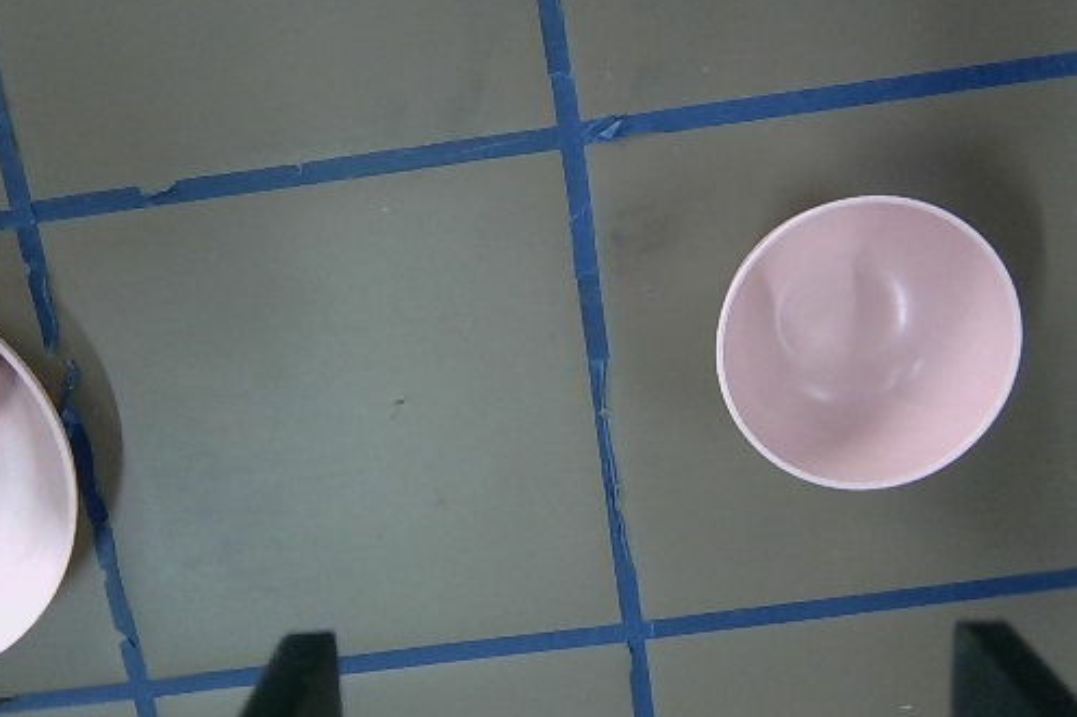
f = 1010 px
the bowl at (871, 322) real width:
118 millimeters
